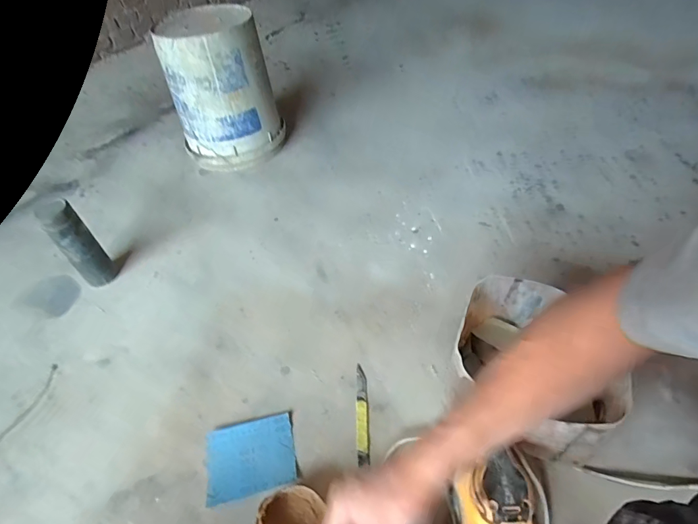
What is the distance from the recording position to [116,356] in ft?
2.642

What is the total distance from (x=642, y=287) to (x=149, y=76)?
1967 millimetres

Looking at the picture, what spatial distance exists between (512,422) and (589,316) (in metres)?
0.109

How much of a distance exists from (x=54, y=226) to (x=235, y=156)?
0.497 metres

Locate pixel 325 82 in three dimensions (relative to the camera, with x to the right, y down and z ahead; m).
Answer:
(-0.090, -0.695, 1.591)

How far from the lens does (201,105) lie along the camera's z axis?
107.8 centimetres

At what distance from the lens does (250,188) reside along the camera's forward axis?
1.149m

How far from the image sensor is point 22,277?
3.207 feet

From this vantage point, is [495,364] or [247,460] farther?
[247,460]

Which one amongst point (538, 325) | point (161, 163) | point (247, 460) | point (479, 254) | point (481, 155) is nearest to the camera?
point (538, 325)

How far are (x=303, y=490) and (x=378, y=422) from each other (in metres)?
0.157

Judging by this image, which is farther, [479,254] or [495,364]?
[479,254]

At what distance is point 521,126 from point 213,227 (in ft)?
2.985

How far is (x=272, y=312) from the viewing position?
0.854m

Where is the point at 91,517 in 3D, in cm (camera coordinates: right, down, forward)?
(-38.2, 37.9, 61.4)

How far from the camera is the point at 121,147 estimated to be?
1.362 meters

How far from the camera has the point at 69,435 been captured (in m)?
0.706

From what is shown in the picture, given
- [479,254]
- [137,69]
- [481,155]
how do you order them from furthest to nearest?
1. [137,69]
2. [481,155]
3. [479,254]

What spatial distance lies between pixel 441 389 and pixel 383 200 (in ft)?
1.736

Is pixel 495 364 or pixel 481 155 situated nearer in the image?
pixel 495 364

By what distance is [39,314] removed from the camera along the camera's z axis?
90.1 cm

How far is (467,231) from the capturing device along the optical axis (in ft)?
3.135

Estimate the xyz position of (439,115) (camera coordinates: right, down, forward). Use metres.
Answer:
(0.285, -0.461, 1.290)
